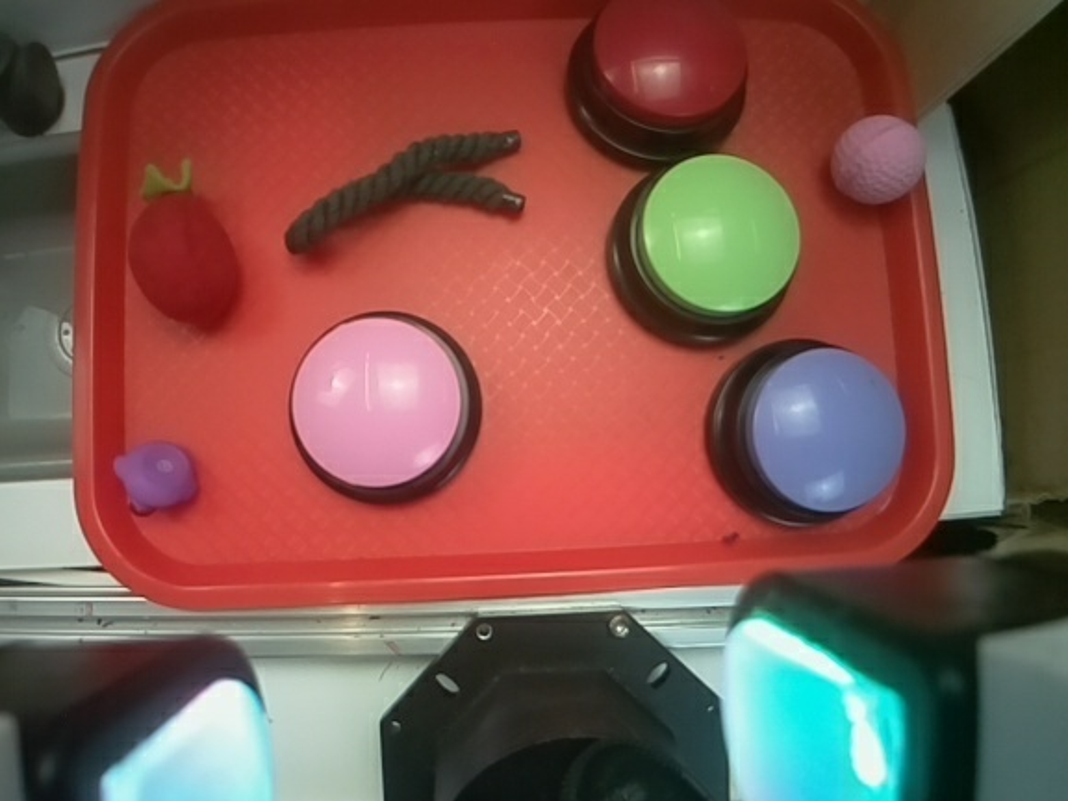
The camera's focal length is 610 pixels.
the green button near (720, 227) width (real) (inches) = 3
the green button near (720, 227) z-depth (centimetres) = 26
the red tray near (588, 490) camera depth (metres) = 0.29
